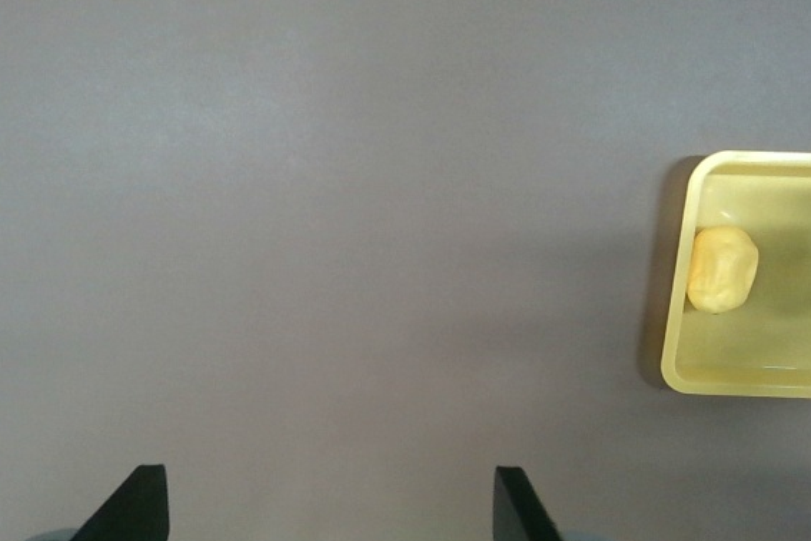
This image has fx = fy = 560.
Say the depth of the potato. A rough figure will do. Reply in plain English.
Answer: Roughly 548 mm.
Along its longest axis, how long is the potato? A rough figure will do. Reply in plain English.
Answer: I'd guess 87 mm.
